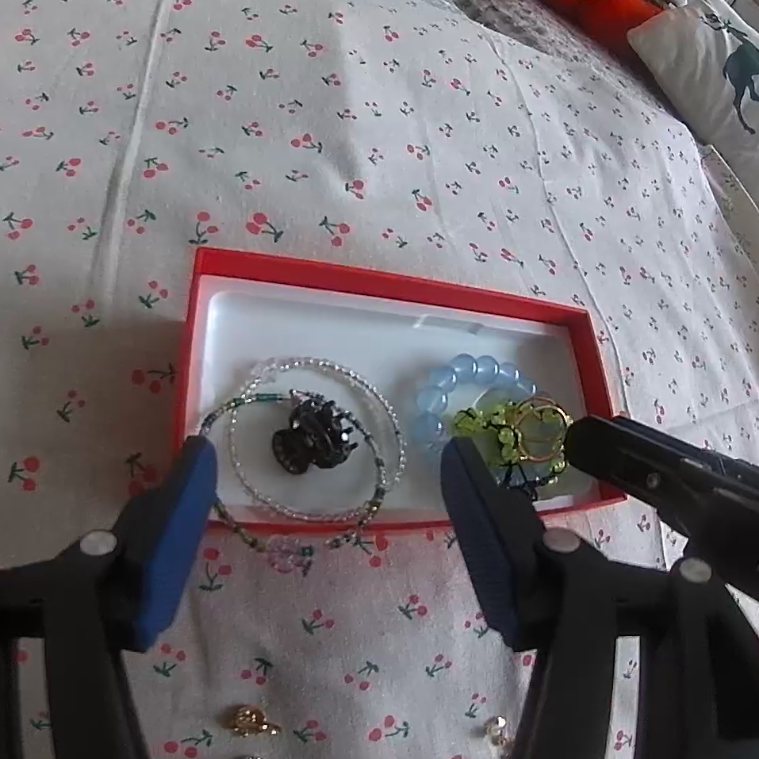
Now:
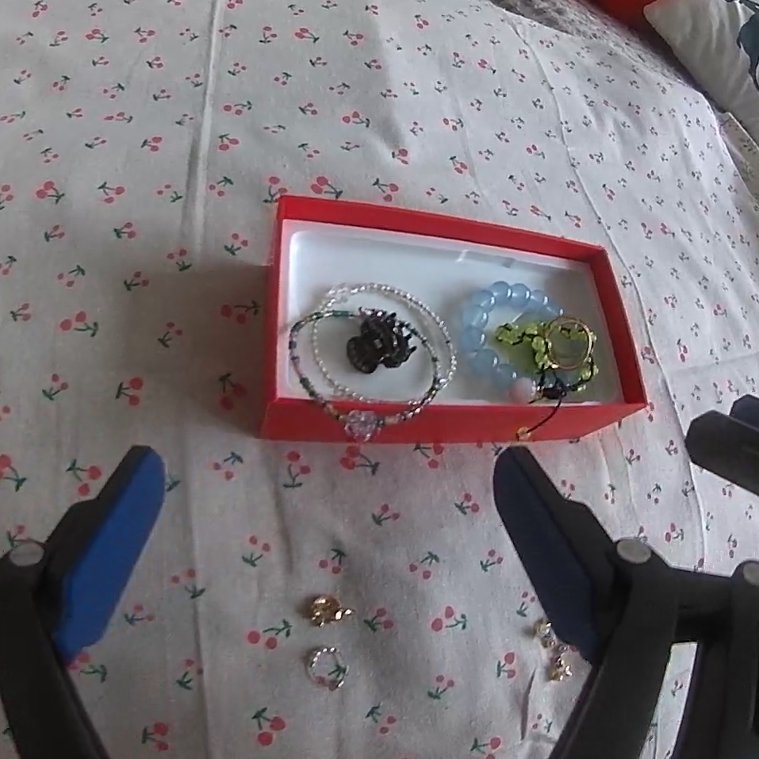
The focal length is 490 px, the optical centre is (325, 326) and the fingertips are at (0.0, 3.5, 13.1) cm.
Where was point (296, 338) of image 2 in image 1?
[208, 432]
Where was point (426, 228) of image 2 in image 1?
[377, 288]
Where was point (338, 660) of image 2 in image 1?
out of view
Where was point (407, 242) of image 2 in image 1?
[353, 305]
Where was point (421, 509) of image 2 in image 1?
[360, 614]
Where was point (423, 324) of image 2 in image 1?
[368, 410]
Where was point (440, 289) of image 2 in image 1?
[391, 362]
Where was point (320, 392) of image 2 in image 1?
[233, 505]
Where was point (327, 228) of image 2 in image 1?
[256, 288]
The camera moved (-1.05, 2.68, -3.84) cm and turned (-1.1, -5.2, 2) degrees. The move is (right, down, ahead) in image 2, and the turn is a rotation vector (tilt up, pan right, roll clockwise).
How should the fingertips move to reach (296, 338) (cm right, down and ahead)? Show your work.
In image 1: (208, 432)
Lens distortion: small
With the camera's turn undone = (208, 432) rotated by (1.1, 5.2, -2) degrees = (258, 424)
Shift in y = 424 − 338 = 86 px
Pixels from centre = 424 − 326 = 98 px
Depth = (focal length × move down − pixels from centre × move ahead) / shift = (490 × 2.68 − 98 × (-3.84)) / 86 = (1313.2 − (-376.32)) / 86 = 1689.52 / 86 = 19.6 cm
Right of the camera = (x − centre x) × depth / focal length = (296 − 325) × 19.6 / 490 = -1.2 cm
Down from the camera = (y − centre y) × depth / focal length = (338 − 326) × 19.6 / 490 = 0.5 cm
Offset = (right, down, depth) − fingertips = (-1.2, 0.5, 19.6) − (0.0, 3.5, 13.1) = (-1.2, -3.0, 6.5) cm
If I closed now, would that point be between the fingertips? no
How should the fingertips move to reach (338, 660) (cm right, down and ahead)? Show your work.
In image 1: out of view, so can't triangulate
Estimated depth ≈ 16.8 cm
Right of the camera ≈ 0.6 cm
Down from the camera ≈ 13.8 cm
Offset = (right, down, depth) − fingertips = (0.6, 13.8, 16.8) − (0.0, 3.5, 13.1) = (0.6, 10.3, 3.7) cm
If I closed now, would that point be between the fingertips? no
